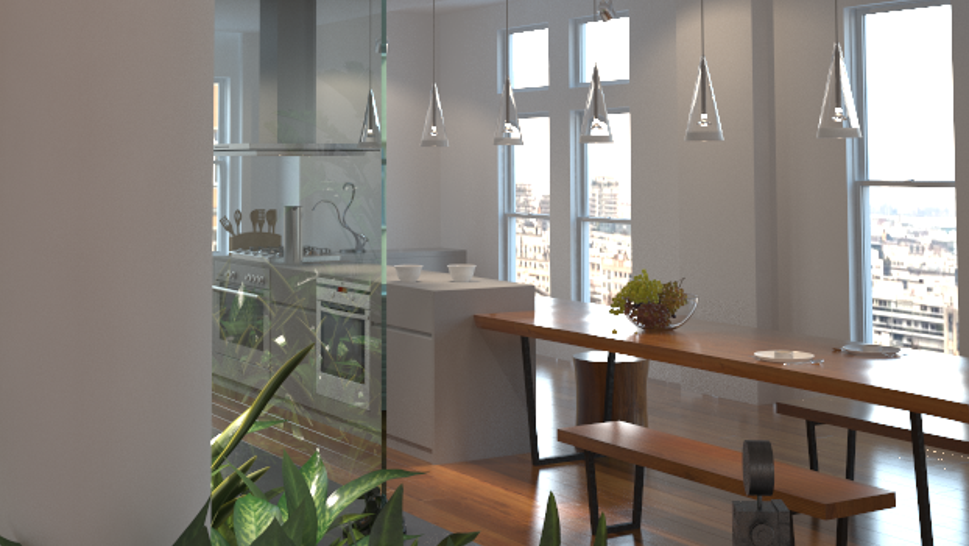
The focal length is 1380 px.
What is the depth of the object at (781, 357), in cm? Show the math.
Opposite edges: (754, 356), (815, 356)
Real size ≈ 23.3 cm
Size in the image = 815 − 754 = 61 px
Distance = focal length × real size / size in the image = 1380 × 23.3 / 61 = 527.1 cm
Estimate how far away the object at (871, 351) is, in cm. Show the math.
Opposite edges: (841, 348), (900, 353)
Real size ≈ 23.2 cm
Size in the image = √((900 − 841)² + (353 − 348)²) = 59 px
Distance = focal length × real size / size in the image = 1380 × 23.2 / 59 = 542.6 cm
